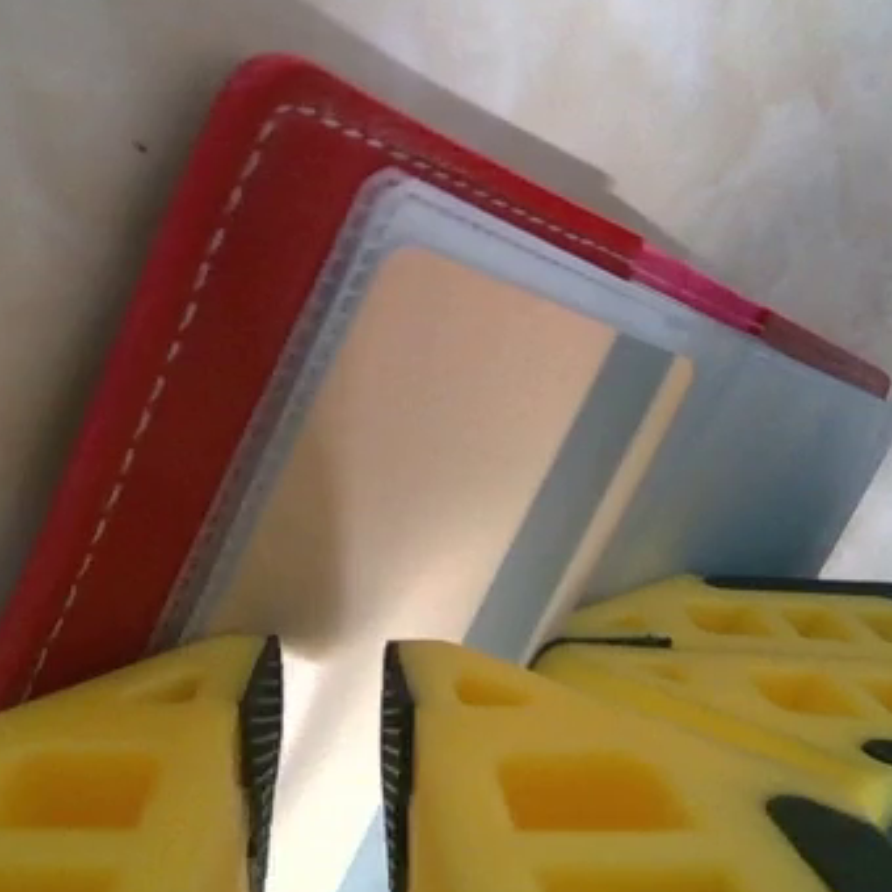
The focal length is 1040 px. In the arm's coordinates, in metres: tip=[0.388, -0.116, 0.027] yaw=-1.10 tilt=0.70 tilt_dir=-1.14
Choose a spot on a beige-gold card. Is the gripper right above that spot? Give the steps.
Beige-gold card: pixel (442, 431)
Going straight down, the gripper lands at: (283, 646)
Offset right in the picture ≈ 0.019 m
Offset up in the picture ≈ 0.017 m
Picture right, in the arm's axes = (cos(yaw), sin(yaw)) = (cos(-1.10), sin(-1.10)) = (0.454, -0.891)
Picture up, in the arm's axes = (-sin(yaw), cos(yaw)) = (0.891, 0.454)
Move = offset right × picture right + offset up × picture up = 0.019 × (0.454, -0.891) + 0.017 × (0.891, 0.454) = (0.024, -0.009) m
New position = tip + move = (0.388, -0.116) + (0.024, -0.009) = (0.412, -0.125) m
Length of the move = √(0.024² + (-0.009)²) = 0.026 m
Lined up (within 0.02 m)? 0.026 ≥ 0.02, so no
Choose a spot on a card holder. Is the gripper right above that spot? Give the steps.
Card holder: pixel (150, 431)
Going straight down, the gripper lands at: (283, 646)
Offset right in the picture ≈ -0.011 m
Offset up in the picture ≈ 0.028 m
Picture right, in the arm's axes = (cos(yaw), sin(yaw)) = (cos(-1.10), sin(-1.10)) = (0.454, -0.891)
Picture up, in the arm's axes = (-sin(yaw), cos(yaw)) = (0.891, 0.454)
Move = offset right × picture right + offset up × picture up = -0.011 × (0.454, -0.891) + 0.028 × (0.891, 0.454) = (0.020, 0.023) m
New position = tip + move = (0.388, -0.116) + (0.020, 0.023) = (0.408, -0.093) m
Length of the move = √(0.020² + 0.023²) = 0.030 m
Lined up (within 0.02 m)? 0.030 ≥ 0.02, so no
